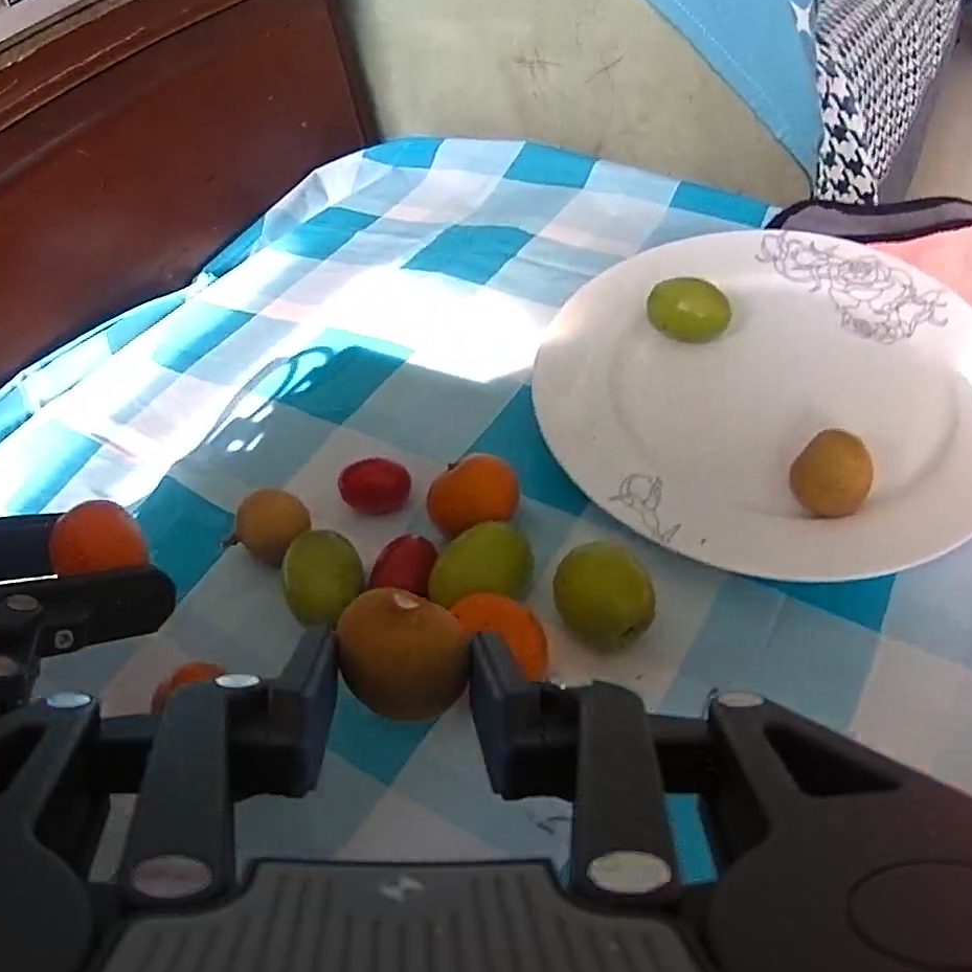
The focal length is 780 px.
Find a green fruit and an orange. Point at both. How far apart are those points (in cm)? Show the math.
Green fruit: at (604, 589), depth ~ 21.9 cm
Orange: at (97, 537), depth ~ 19.0 cm
Offset across the image ~ 13.8 cm
Depth offset = 21.9 - 19.0 = 2.9 cm
Straight-line distance = sqrt(offset across the image**2 + depth offset**2) = sqrt(13.8**2 + 2.9**2) = 14.1 cm
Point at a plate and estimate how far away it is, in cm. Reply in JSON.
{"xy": [679, 437], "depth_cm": 28.0}
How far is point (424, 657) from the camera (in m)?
0.13
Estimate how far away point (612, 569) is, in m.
0.22
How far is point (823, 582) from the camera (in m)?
0.23
